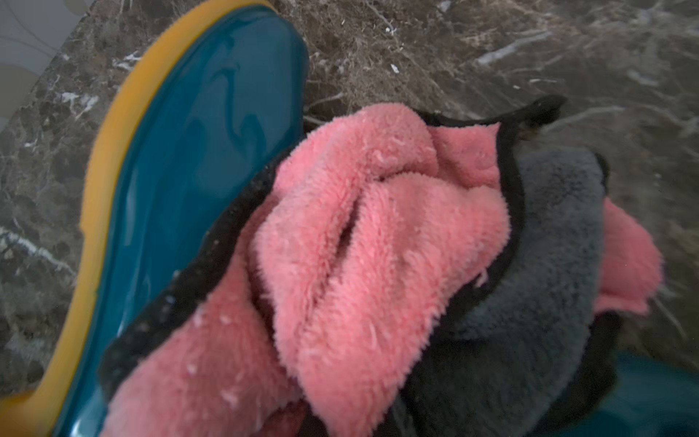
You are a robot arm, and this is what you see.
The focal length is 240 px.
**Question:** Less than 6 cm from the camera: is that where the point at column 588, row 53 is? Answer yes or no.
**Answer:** No

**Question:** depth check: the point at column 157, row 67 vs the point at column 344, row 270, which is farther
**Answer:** The point at column 157, row 67.

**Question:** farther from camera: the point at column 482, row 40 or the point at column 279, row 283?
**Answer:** The point at column 482, row 40 is further away.

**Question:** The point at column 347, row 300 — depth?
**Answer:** Somewhere near 6.3 cm.

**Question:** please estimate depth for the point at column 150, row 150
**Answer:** Around 8.4 cm.

